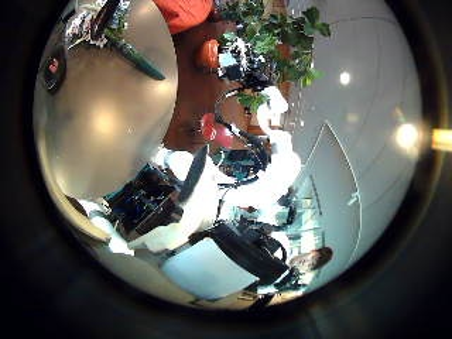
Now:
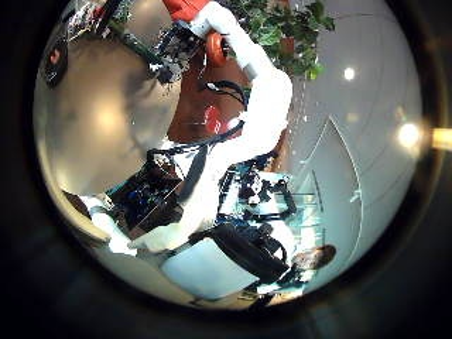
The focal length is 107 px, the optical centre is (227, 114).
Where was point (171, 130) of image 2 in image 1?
[168, 137]
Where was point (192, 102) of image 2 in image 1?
[189, 108]
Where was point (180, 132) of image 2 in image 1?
[176, 139]
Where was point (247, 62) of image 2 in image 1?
moved
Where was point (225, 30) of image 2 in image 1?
moved
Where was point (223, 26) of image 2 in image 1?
moved
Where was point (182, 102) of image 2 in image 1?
[179, 108]
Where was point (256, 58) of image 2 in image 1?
moved
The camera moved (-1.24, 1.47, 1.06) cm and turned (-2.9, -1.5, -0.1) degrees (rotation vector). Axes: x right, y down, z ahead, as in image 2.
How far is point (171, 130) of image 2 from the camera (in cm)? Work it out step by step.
In image 1: (168, 137)
Lens distortion: too large to triangulate
Depth by eye ≈ 141.3 cm
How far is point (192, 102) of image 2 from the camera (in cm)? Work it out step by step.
In image 1: (189, 108)
Lens distortion: small
Without the rotation = (189, 108) rotated by (2.9, 1.5, 0.1) degrees = (192, 103)
Shift in y = 103 − 102 = 1 px, too small to triangulate
Depth by eye ≈ 185.4 cm
